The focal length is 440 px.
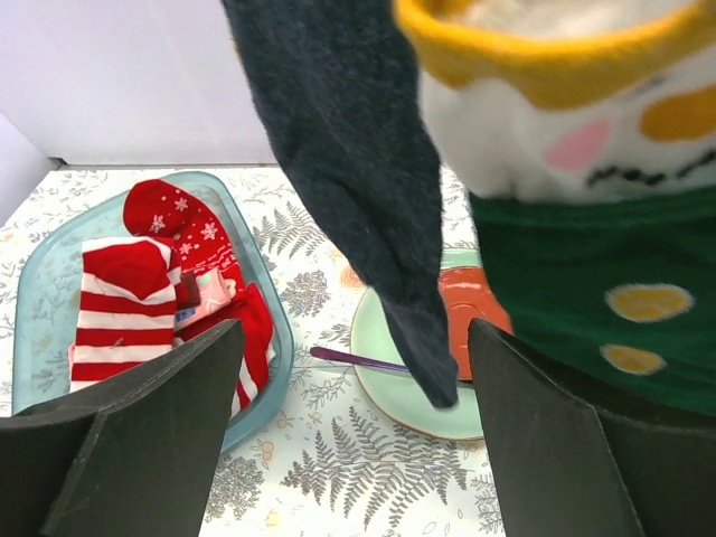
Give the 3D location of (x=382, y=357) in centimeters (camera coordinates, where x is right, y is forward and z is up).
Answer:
(2.2, 41.4, -7.9)

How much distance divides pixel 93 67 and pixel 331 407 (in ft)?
1.873

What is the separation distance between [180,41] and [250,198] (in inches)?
8.25

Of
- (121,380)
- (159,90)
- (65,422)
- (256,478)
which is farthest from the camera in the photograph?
(159,90)

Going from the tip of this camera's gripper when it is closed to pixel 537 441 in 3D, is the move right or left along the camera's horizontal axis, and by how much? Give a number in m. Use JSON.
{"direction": "right", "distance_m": 0.039}

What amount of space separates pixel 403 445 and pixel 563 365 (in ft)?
1.008

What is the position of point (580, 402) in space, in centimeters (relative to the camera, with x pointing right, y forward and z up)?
(4.0, 7.8, -2.3)

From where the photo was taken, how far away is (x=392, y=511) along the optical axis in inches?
13.83

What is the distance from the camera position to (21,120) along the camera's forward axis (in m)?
0.723

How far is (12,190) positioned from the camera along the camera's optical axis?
739mm

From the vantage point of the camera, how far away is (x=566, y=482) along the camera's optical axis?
78mm

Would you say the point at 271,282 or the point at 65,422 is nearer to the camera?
the point at 65,422

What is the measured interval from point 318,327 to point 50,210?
521mm

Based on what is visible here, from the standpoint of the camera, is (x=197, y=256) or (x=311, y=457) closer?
(x=311, y=457)

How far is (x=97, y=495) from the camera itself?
0.067 metres

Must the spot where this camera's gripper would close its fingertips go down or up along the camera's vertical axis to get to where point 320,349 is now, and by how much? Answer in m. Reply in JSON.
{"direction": "down", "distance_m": 0.053}

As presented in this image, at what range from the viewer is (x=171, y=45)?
549 mm

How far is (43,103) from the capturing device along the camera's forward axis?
0.681m

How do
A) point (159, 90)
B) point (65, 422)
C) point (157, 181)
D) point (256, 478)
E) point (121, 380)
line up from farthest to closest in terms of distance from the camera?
1. point (159, 90)
2. point (157, 181)
3. point (256, 478)
4. point (121, 380)
5. point (65, 422)

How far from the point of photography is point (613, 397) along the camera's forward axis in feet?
0.265

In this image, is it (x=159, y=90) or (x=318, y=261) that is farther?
(x=159, y=90)

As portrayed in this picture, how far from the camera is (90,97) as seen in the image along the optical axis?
2.131 feet

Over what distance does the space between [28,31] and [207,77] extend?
0.248 meters

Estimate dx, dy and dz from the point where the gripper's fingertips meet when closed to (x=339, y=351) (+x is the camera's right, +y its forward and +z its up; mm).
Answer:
(-16, 265, -55)

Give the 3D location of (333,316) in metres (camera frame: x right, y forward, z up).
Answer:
(-0.026, 0.472, -0.046)

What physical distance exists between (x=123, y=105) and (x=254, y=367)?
0.485 metres

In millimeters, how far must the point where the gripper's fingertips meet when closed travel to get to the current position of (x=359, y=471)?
271
